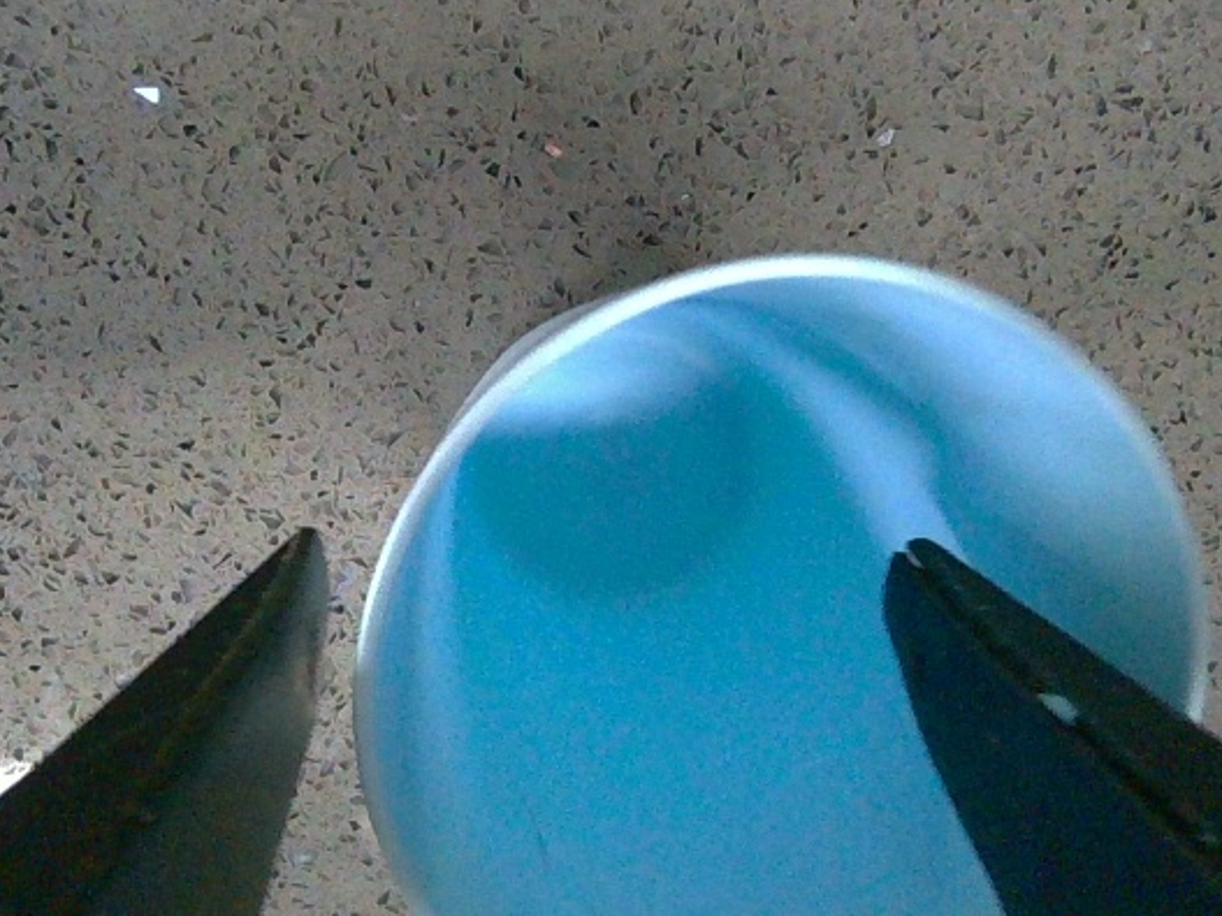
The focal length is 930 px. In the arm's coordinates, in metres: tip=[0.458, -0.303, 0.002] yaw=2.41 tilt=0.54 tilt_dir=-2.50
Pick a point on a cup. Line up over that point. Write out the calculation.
Cup: at (608, 671)
Spot straight below the gripper: (523, 494)
Gap right in the image ≈ 0.012 m
Gap up in the image ≈ -0.027 m
Image right, in the arm's axes = (cos(yaw), sin(yaw)) = (cos(2.41), sin(2.41)) = (-0.744, 0.668)
Image up, in the arm's axes = (-sin(yaw), cos(yaw)) = (-0.668, -0.744)
Move = gap right × image right + gap up × image up = 0.012 × (-0.744, 0.668) + (-0.027) × (-0.668, -0.744) = (0.009, 0.028) m
New position = tip + move = (0.458, -0.303) + (0.009, 0.028) = (0.467, -0.275) m
Distance to move = √(0.009² + 0.028²) = 0.029 m
Lined up already (within 0.02 m)? 0.029 ≥ 0.02, so no
